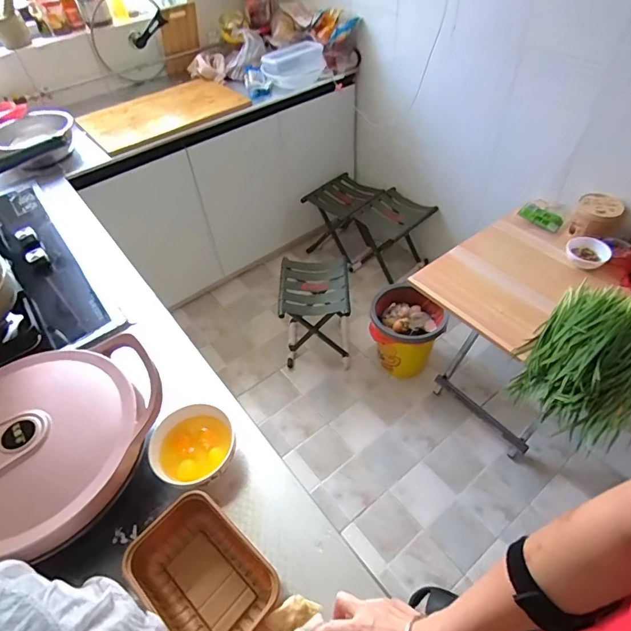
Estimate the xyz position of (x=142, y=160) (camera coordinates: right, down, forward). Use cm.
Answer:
(-66.3, -59.6, 163.3)

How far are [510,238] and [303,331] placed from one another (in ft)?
3.297

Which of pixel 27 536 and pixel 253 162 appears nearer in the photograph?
pixel 27 536

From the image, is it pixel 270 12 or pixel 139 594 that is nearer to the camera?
pixel 139 594

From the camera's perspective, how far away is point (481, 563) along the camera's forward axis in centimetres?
129.3

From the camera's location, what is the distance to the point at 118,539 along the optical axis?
62.8 centimetres

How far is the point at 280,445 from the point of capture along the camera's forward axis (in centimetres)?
163.1

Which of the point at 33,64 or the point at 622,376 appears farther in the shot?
the point at 33,64

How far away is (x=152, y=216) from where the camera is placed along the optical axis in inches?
73.40

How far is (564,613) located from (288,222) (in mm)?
2064

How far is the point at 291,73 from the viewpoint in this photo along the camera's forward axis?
1.729 m

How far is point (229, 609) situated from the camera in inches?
22.02

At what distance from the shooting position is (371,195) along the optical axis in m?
2.109

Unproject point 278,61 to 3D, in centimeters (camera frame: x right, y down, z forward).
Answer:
(-14.5, -100.2, 168.4)

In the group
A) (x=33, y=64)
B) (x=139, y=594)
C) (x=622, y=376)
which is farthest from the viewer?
(x=33, y=64)

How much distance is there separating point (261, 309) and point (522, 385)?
4.548 feet

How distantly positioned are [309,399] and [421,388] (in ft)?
1.591

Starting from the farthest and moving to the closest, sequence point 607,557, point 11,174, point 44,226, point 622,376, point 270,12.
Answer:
point 270,12, point 11,174, point 44,226, point 622,376, point 607,557

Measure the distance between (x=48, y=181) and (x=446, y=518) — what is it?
1727 millimetres

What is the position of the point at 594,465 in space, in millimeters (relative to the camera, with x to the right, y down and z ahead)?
(904, 486, 1382)

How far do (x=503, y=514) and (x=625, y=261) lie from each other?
88.2 cm

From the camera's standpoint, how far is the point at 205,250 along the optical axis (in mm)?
2074

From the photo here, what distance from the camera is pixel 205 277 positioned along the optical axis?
7.079 ft
